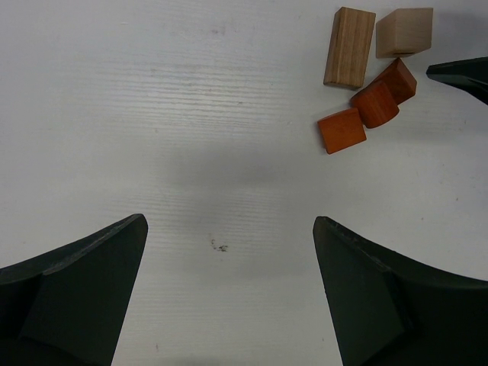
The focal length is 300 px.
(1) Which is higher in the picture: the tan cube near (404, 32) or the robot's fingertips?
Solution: the tan cube near (404, 32)
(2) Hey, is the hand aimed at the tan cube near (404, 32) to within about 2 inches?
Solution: nope
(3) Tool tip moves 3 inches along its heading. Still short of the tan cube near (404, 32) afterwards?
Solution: yep
